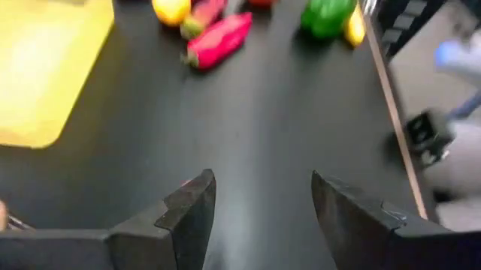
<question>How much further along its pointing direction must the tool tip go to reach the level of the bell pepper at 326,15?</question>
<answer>13.3 inches</answer>
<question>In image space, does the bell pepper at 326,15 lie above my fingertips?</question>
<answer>yes</answer>
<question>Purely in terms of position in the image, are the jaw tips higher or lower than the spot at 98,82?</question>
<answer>lower</answer>
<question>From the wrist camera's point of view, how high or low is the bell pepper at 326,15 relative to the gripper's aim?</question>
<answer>4.2 inches up</answer>
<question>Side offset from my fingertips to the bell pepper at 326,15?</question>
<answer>4.9 inches to the right</answer>
